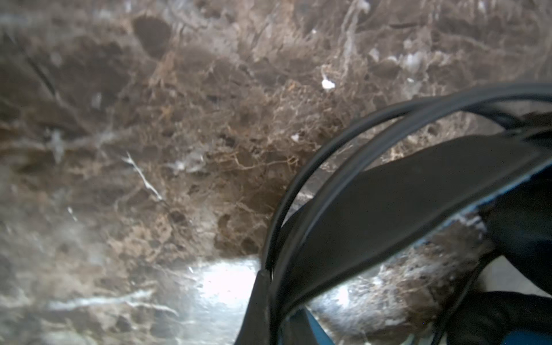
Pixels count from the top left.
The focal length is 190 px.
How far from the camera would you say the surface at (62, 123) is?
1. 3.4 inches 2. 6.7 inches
1. 3.4 inches
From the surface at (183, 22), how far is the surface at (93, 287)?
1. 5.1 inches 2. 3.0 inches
1. 5.1 inches
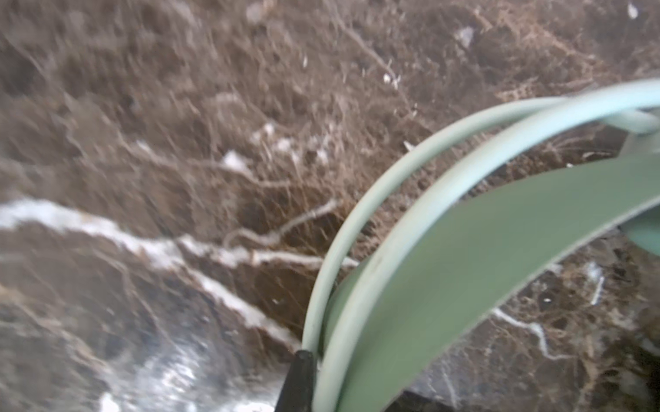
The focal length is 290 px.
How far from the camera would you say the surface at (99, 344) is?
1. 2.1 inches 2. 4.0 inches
2. 4.0 inches
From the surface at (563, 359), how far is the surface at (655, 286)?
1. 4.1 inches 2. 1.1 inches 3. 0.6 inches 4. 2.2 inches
4. 2.2 inches
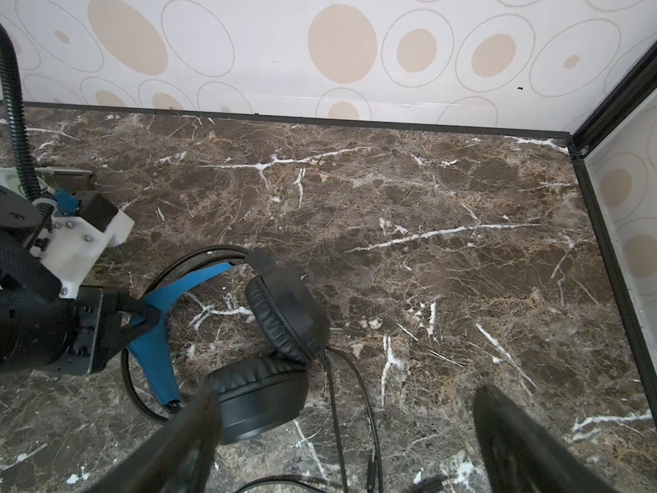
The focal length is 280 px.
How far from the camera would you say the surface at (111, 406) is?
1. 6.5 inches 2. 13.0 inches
2. 13.0 inches
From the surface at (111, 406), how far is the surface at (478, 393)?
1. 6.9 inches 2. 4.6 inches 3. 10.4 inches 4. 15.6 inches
4. 15.6 inches
